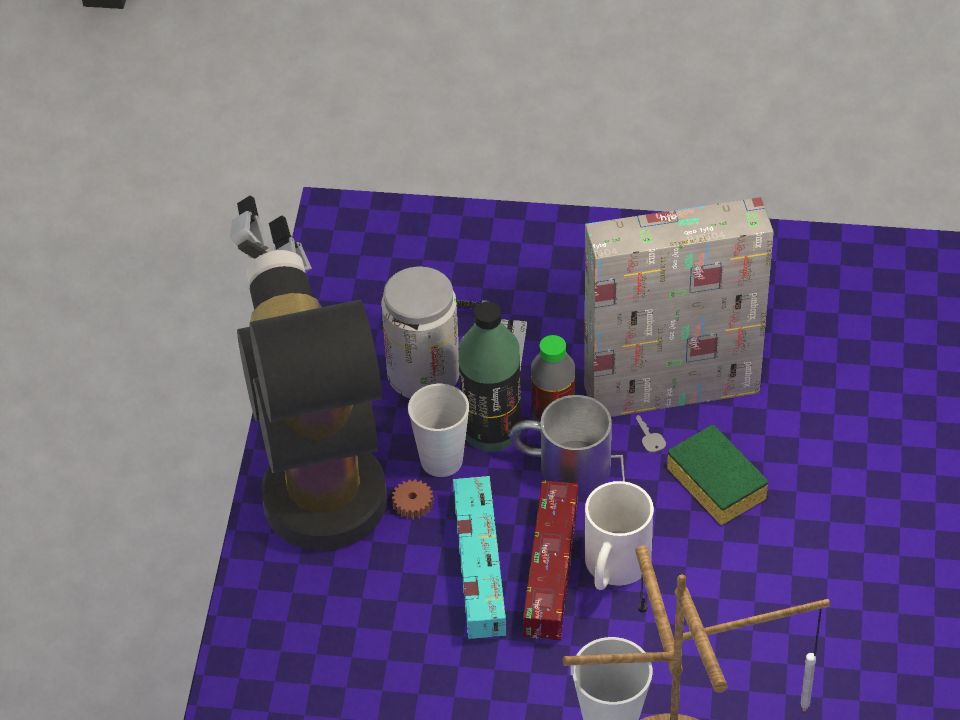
From the point at (805,708) to the mug at pixel (571,442) it is 1.6 ft.
Measured from the camera, the box at pixel (479,558) is 9.5 ft away.
The distance of the box at pixel (479,558) from the bottle at pixel (551,375) is about 0.8 ft.
Along the camera's viewing axis, the mug at pixel (571,442) is 10.0 ft out.
The distance separating the point at (587,371) and the pencil at pixel (808,681) is roughly 1.8 ft.
Straight-line distance, the point at (575,392) to the point at (531,445): 0.3 ft.
The camera sees the bottle at pixel (551,375) at a depth of 9.8 ft.
Seen from the camera, the pencil at pixel (808,681) lies at a depth of 8.8 ft.
